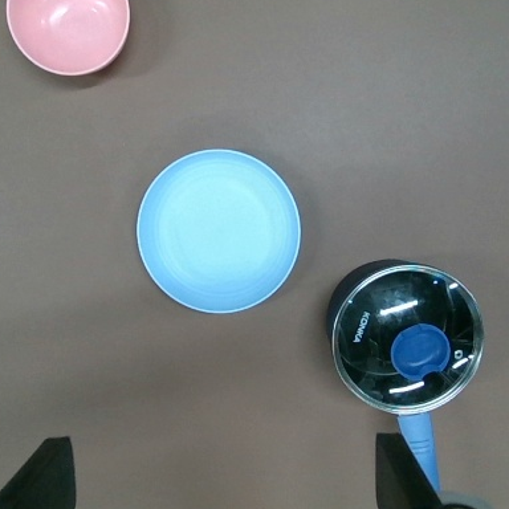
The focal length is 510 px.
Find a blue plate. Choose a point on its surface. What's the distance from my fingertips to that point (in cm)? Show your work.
Where the fingertips would meet: pixel (225, 444), depth ≈ 16.4 cm
Blue plate: pixel (220, 231), depth ≈ 64.4 cm
Forward = object depth - fingertip depth = 64.4 - 16.4 = 48.0 cm
Right of the fingertips ≈ -3.7 cm
Down from the fingertips ≈ -9.3 cm
Distance = √(forward² + right² + down²) = √(48.0² + (-3.7)² + (-9.3)²) = 49.0 cm
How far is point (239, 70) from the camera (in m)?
0.622
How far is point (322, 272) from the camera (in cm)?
65.2
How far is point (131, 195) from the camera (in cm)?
64.0
